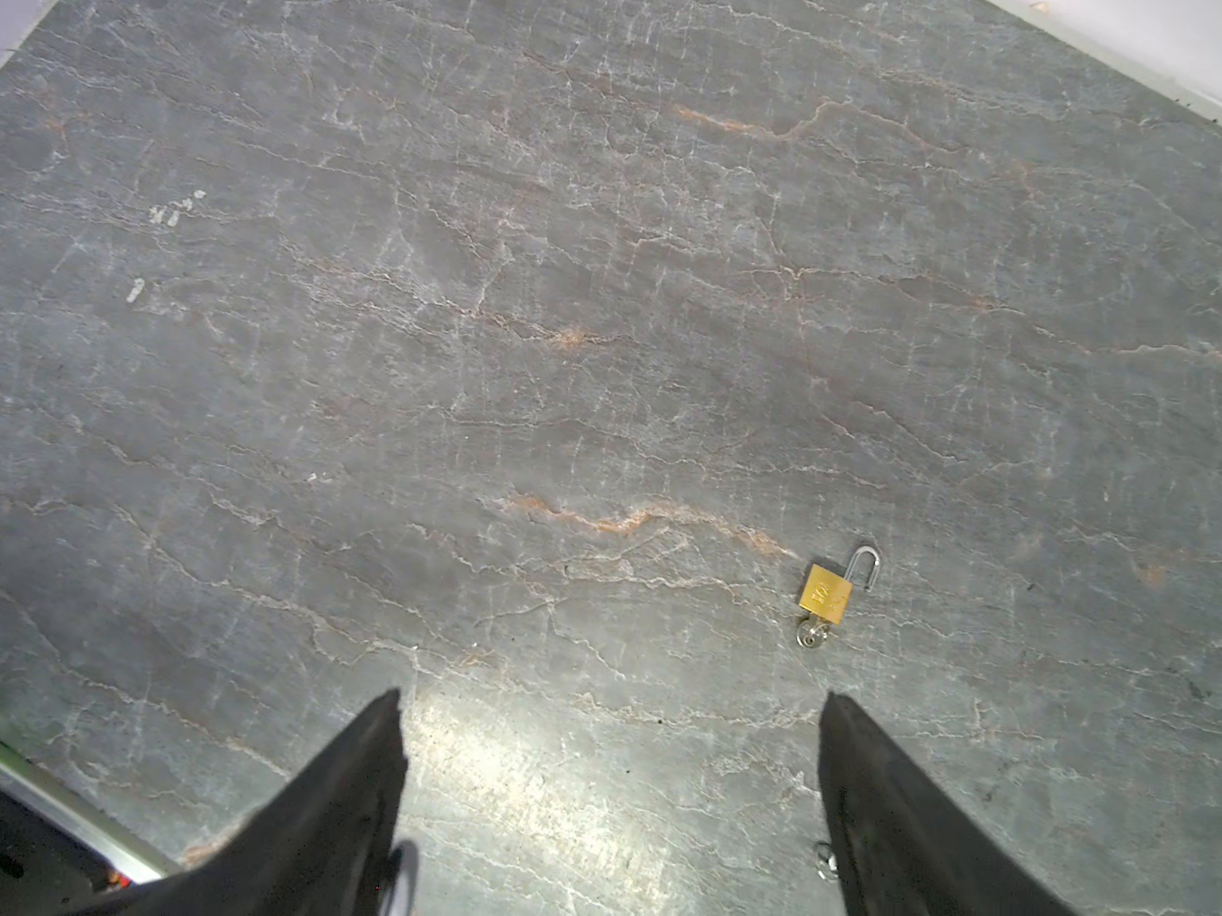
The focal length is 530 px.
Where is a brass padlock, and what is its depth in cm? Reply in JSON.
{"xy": [827, 589], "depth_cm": 30.8}
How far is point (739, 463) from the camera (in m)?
0.328
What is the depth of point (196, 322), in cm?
33.2
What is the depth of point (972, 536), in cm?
32.6
